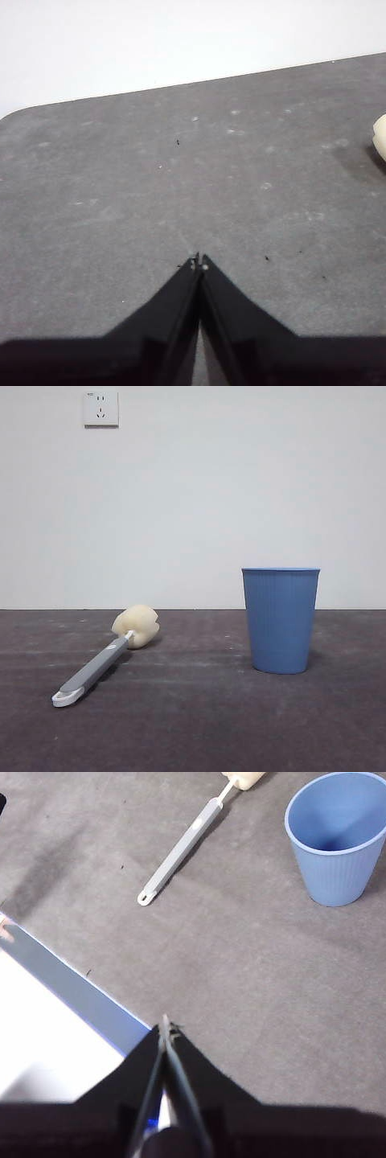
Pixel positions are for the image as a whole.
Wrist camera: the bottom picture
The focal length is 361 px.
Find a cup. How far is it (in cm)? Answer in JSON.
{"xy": [341, 838], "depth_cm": 34.0}
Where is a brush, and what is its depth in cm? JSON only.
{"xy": [186, 844], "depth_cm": 46.3}
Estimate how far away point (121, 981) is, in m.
0.436
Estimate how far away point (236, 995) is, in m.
0.379
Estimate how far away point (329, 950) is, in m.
0.360
